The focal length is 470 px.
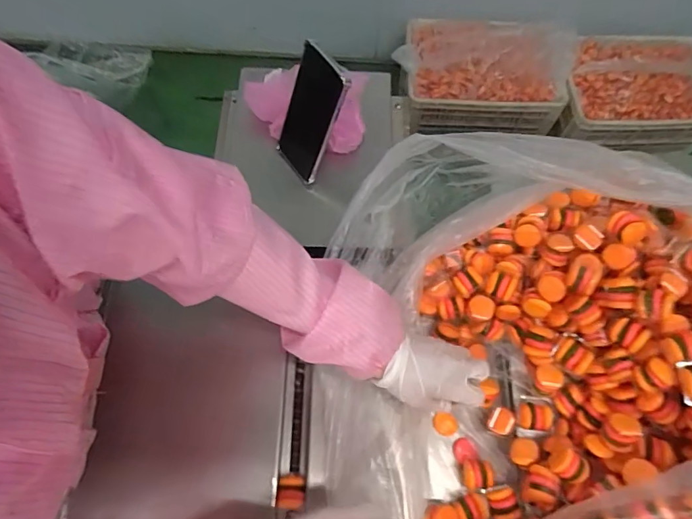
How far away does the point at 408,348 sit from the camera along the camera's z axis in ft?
1.556

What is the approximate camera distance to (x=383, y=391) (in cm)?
54.0

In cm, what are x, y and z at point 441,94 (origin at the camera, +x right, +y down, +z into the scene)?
(29.1, -49.8, 140.8)

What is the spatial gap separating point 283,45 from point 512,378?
1453mm

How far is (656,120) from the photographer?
137.6 centimetres

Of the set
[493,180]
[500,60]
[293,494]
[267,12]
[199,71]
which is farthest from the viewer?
[199,71]

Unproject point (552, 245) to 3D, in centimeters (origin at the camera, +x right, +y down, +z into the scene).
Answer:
(23.2, -1.6, 51.4)

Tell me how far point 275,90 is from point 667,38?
1434mm

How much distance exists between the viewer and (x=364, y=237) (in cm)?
59.5

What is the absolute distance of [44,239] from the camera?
0.270 meters

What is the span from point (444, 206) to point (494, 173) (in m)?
0.076

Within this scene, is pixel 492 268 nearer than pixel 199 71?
Yes

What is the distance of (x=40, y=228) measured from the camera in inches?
10.41

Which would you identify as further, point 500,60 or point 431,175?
point 500,60

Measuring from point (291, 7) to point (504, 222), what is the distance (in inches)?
48.73

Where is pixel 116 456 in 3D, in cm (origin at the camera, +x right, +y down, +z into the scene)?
(-26.0, 22.4, 53.4)

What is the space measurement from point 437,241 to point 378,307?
130 millimetres

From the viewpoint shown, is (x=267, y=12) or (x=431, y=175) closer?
(x=431, y=175)

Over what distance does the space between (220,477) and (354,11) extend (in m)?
1.341

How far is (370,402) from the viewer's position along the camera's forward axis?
531mm

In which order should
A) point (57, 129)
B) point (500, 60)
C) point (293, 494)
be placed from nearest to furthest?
1. point (57, 129)
2. point (293, 494)
3. point (500, 60)

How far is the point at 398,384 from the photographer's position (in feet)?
1.542

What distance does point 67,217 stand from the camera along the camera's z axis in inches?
10.48
